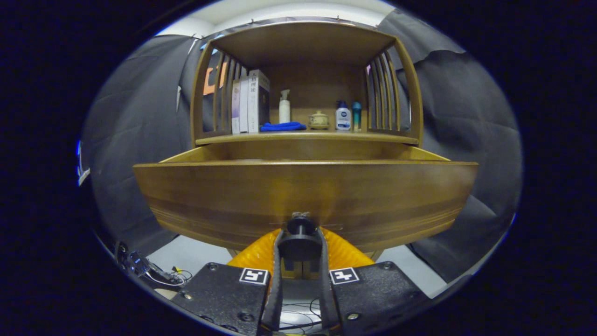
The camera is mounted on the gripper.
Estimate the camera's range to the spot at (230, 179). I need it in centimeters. 13 centimetres
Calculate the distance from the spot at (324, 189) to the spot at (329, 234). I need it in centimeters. 5 centimetres
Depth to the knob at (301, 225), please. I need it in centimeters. 13 centimetres
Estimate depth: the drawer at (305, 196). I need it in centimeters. 14 centimetres
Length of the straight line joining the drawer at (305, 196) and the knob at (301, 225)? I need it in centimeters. 3 centimetres
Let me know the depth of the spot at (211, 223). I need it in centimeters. 16 centimetres
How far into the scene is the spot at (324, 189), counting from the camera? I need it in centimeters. 13 centimetres
